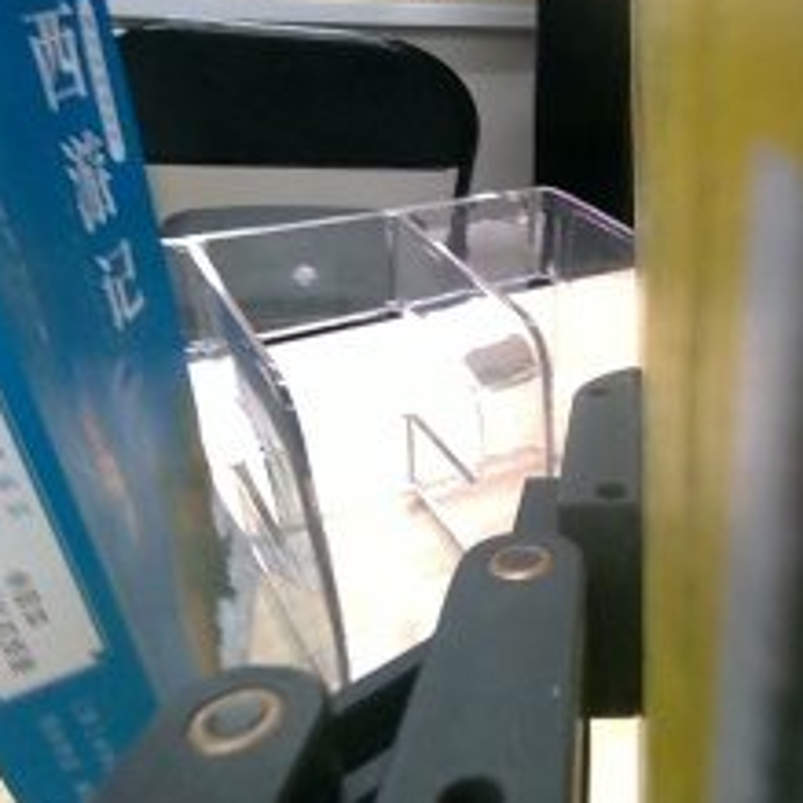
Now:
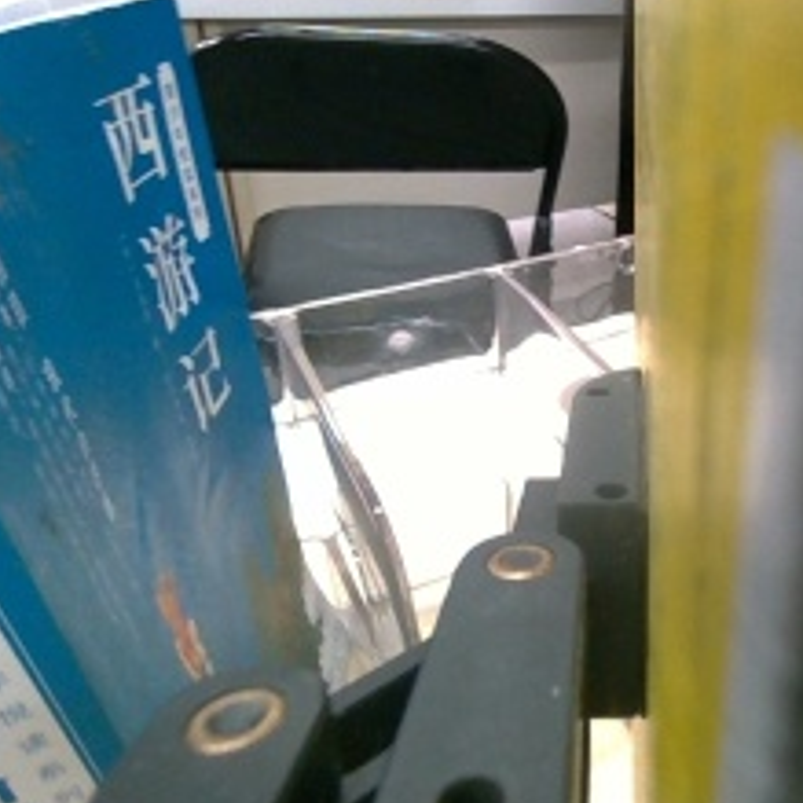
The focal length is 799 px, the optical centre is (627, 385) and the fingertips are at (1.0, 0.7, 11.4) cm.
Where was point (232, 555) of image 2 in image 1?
[147, 458]
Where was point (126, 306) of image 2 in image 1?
[50, 197]
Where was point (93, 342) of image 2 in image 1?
[23, 217]
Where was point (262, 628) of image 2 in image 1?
[173, 520]
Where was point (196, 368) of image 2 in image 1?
[112, 271]
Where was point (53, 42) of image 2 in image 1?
out of view
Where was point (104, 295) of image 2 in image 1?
[32, 181]
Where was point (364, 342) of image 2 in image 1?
[271, 276]
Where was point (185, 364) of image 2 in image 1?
[101, 264]
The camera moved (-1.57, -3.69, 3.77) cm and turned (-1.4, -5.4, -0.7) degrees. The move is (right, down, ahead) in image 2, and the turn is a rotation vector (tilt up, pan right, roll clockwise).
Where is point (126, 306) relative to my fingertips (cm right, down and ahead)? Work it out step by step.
Same point in image 1: (50, 197)
Lens distortion: small
Corrected for the turn = (50, 197) rotated by (1.4, 5.4, 0.7) degrees = (157, 182)
Shift in y = 182 - 306 = -124 px
Pixels from centre = 182 - 385 = -203 px
Depth = (focal length * move down - pixels from centre * move ahead) / shift = (799 * (-3.69) - (-203) * 3.77) / (-124) = (-2948.31 - (-765.31)) / (-124) = -2183 / (-124) = 17.6 cm
Right of the camera ~ -11.2 cm
Down from the camera ~ -1.8 cm
From the fingertips = (right, down, depth) - fingertips = (-11.2, -1.8, 17.6) - (1.0, 0.7, 11.4) = (-12.2, -2.5, 6.2) cm
Between the fingers? no
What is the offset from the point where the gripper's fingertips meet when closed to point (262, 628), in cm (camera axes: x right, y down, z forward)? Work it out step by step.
Same point in image 1: (173, 520)
Lens distortion: small
Corrected for the turn = (173, 520) rotated by (1.4, 5.4, 0.7) degrees = (268, 489)
Shift in y = 489 - 628 = -139 px
Pixels from centre = 489 - 385 = 104 px
Depth = (focal length * move down - pixels from centre * move ahead) / shift = (799 * (-3.69) - 104 * 3.77) / (-139) = (-2948.31 - 392.08) / (-139) = -3340.39 / (-139) = 24.0 cm
Right of the camera ~ -11.1 cm
Down from the camera ~ 7.4 cm
From the fingertips = (right, down, depth) - fingertips = (-11.1, 7.4, 24.0) - (1.0, 0.7, 11.4) = (-12.1, 6.7, 12.6) cm
Between the fingers? no
